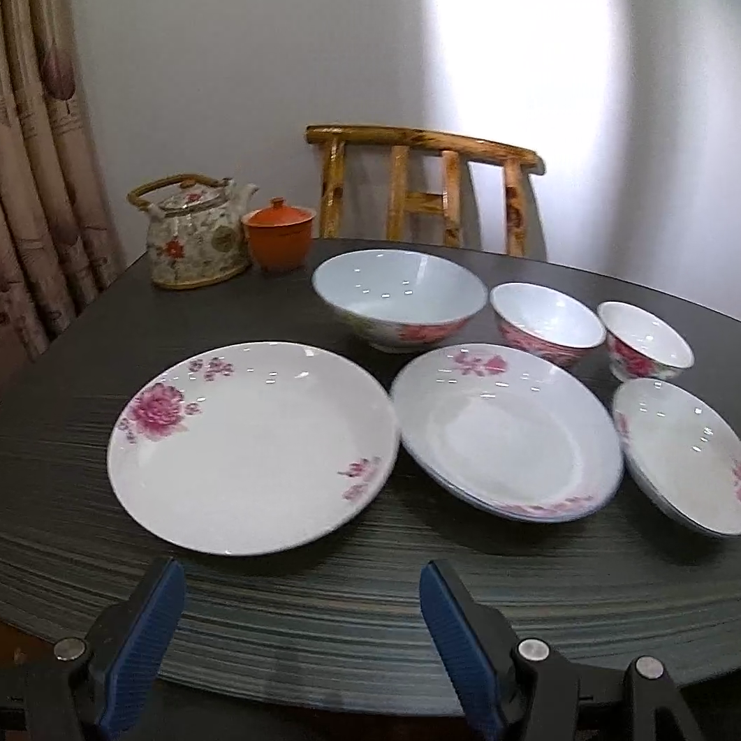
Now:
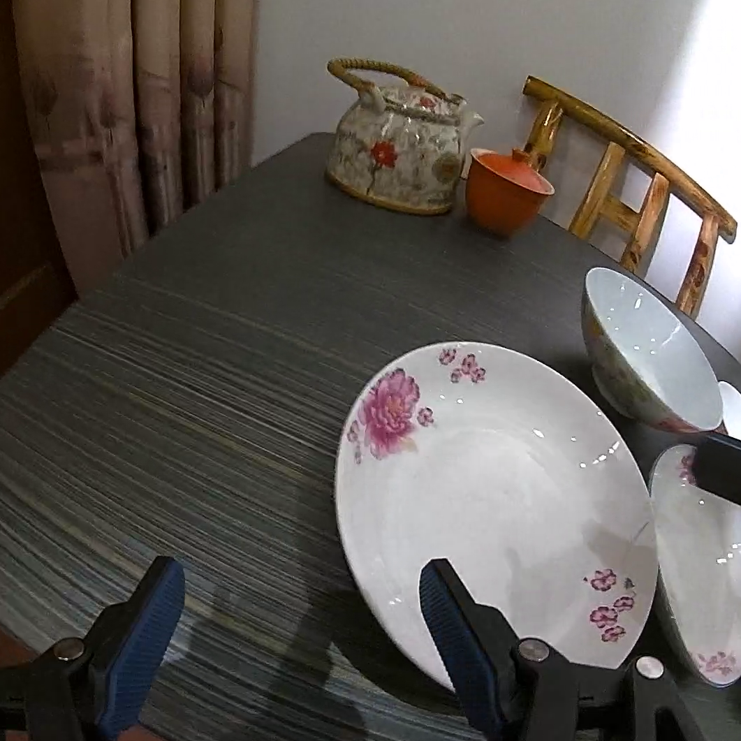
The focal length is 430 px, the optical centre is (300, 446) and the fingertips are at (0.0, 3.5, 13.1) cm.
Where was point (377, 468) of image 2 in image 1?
[151, 446]
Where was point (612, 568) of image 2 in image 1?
[364, 456]
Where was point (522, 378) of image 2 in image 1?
[264, 358]
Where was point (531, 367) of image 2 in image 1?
[273, 348]
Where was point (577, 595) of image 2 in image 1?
[335, 486]
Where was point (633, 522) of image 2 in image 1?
[374, 420]
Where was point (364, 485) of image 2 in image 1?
[141, 458]
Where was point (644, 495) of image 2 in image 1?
[381, 395]
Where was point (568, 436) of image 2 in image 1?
[313, 383]
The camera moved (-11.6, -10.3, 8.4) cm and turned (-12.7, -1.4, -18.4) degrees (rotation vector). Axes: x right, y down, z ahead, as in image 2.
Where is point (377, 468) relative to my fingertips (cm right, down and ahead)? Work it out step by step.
Same point in image 1: (151, 446)
Lens distortion: small
Without the rotation = (151, 446) rotated by (12.7, 1.4, 18.4) degrees = (181, 304)
Shift in x = 181 - 377 = -196 px
Pixels from centre = 181 - 300 = -119 px
Depth = (focal length · move right - pixels from centre · move ahead) / shift = (430 · (-11.6) - (-119) · 8.4) / (-196) = (-4988 - (-999.6)) / (-196) = -3988.4 / (-196) = 20.3 cm
Right of the camera = (x - centre x) · depth / focal length = (377 - 300) · 20.3 / 430 = 3.6 cm
Down from the camera = (y - centre y) · depth / focal length = (468 - 446) · 20.3 / 430 = 1.0 cm
Offset = (right, down, depth) - fingertips = (3.6, 1.0, 20.3) - (0.0, 3.5, 13.1) = (3.6, -2.5, 7.2) cm
Is that point where the fingertips would close? no
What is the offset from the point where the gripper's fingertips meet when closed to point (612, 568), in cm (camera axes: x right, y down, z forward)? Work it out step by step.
Same point in image 1: (364, 456)
Lens distortion: too large to triangulate
Depth ≈ 17.8 cm
Right of the camera ≈ 16.6 cm
Down from the camera ≈ 6.5 cm
Offset = (right, down, depth) - fingertips = (16.6, 6.5, 17.8) - (0.0, 3.5, 13.1) = (16.6, 3.0, 4.7) cm
Is that point where the fingertips would close? no
